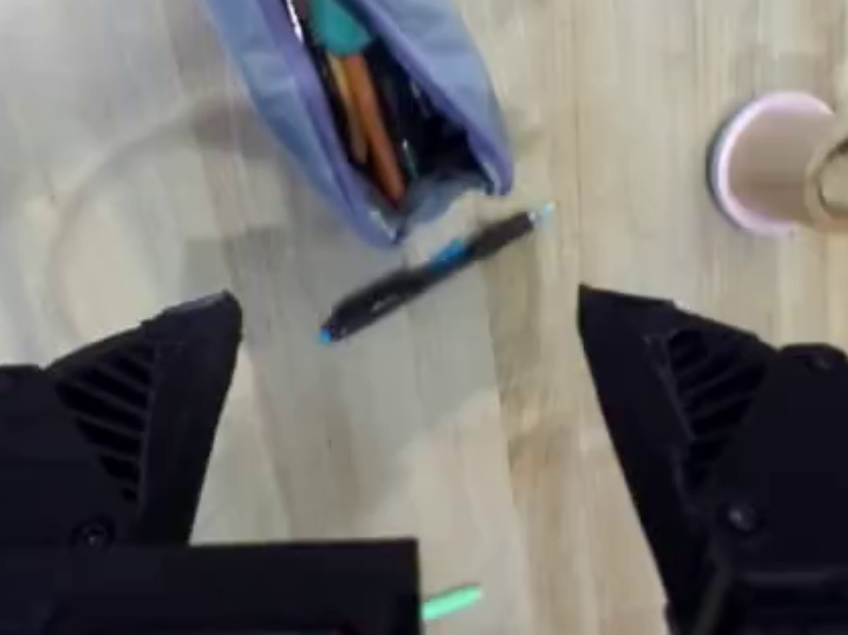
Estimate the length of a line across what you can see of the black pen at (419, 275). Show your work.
Real size ~ 14.5 cm
Edges: (319, 333), (547, 204)
Apparent size = sqrt((547 - 319)**2 + (333 - 204)**2) = 262 px
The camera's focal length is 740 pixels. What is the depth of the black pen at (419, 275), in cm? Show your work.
Distance from the camera = focal length * real size / apparent size = 740 * 14.5 / 262 = 41.0 cm
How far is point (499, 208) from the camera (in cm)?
41.1
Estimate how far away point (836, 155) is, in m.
0.363
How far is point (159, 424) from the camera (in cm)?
16.4
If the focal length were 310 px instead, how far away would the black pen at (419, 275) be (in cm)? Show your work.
Distance from the camera = focal length * real size / apparent size = 310 * 14.5 / 262 = 17.2 cm
